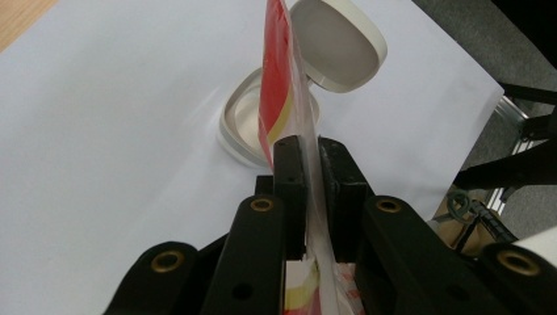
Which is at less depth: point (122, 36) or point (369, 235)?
point (369, 235)

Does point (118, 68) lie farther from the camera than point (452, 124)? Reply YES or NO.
NO

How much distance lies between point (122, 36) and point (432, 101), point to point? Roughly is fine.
0.40 m

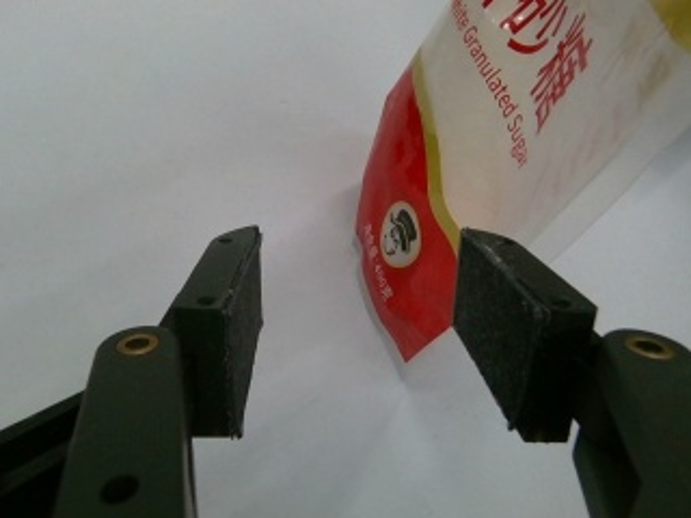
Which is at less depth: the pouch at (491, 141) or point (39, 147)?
the pouch at (491, 141)

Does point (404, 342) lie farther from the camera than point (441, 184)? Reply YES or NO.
YES

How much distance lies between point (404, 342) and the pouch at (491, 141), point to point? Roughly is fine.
0.08 m

